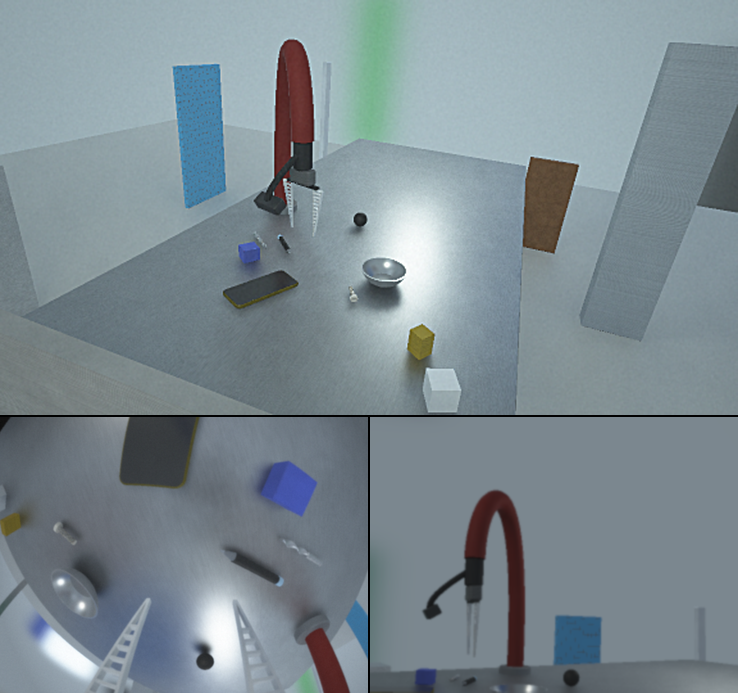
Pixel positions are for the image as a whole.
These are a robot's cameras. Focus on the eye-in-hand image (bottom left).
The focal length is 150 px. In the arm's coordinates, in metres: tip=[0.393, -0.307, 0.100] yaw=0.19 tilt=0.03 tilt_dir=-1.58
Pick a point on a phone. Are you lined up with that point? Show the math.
Phone: at (159, 445)
Where the gripper would land: (195, 555)
Error right in the picture ≈ -0.030 m
Error up in the picture ≈ 0.119 m
Picture right, in the arm's axes = (cos(yaw), sin(yaw)) = (cos(0.19), sin(0.19)) = (0.982, 0.189)
Picture up, in the arm's axes = (-sin(yaw), cos(yaw)) = (-0.189, 0.982)
Move = error right · picture right + error up · picture up = -0.030 · (0.982, 0.189) + 0.119 · (-0.189, 0.982) = (-0.052, 0.111) m
Goal = tip + move = (0.393, -0.307) + (-0.052, 0.111) = (0.341, -0.196) m
Distance to move = √((-0.052)² + 0.111²) = 0.123 m
Lined up (within 0.02 m)? 0.123 ≥ 0.02, so no
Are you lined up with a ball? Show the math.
Ball: at (204, 661)
Where the gripper would land: (195, 555)
Error right in the picture ≈ 0.011 m
Error up in the picture ≈ -0.228 m
Picture right, in the arm's axes = (cos(yaw), sin(yaw)) = (cos(0.19), sin(0.19)) = (0.982, 0.189)
Picture up, in the arm's axes = (-sin(yaw), cos(yaw)) = (-0.189, 0.982)
Move = error right · picture right + error up · picture up = 0.011 · (0.982, 0.189) + (-0.228) · (-0.189, 0.982) = (0.054, -0.222) m
Goal = tip + move = (0.393, -0.307) + (0.054, -0.222) = (0.447, -0.529) m
Distance to move = √(0.054² + (-0.222)²) = 0.228 m
Lined up (within 0.02 m)? 0.228 ≥ 0.02, so no
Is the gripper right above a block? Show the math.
Block: at (289, 487)
Where the gripper would land: (195, 555)
Error right in the picture ≈ 0.081 m
Error up in the picture ≈ 0.082 m
Picture right, in the arm's axes = (cos(yaw), sin(yaw)) = (cos(0.19), sin(0.19)) = (0.982, 0.189)
Picture up, in the arm's axes = (-sin(yaw), cos(yaw)) = (-0.189, 0.982)
Move = error right · picture right + error up · picture up = 0.081 · (0.982, 0.189) + 0.082 · (-0.189, 0.982) = (0.064, 0.096) m
Goal = tip + move = (0.393, -0.307) + (0.064, 0.096) = (0.457, -0.211) m
Distance to move = √(0.064² + 0.096²) = 0.115 m
Lined up (within 0.02 m)? 0.115 ≥ 0.02, so no
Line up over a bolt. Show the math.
Bolt: at (63, 532)
Where the gripper would land: (195, 555)
Error right in the picture ≈ -0.181 m
Error up in the picture ≈ 0.046 m
Picture right, in the arm's axes = (cos(yaw), sin(yaw)) = (cos(0.19), sin(0.19)) = (0.982, 0.189)
Picture up, in the arm's axes = (-sin(yaw), cos(yaw)) = (-0.189, 0.982)
Move = error right · picture right + error up · picture up = -0.181 · (0.982, 0.189) + 0.046 · (-0.189, 0.982) = (-0.186, 0.011) m
Goal = tip + move = (0.393, -0.307) + (-0.186, 0.011) = (0.207, -0.296) m
Distance to move = √((-0.186)² + 0.011²) = 0.186 m
Lined up before the move (within 0.02 m)? 0.186 ≥ 0.02, so no
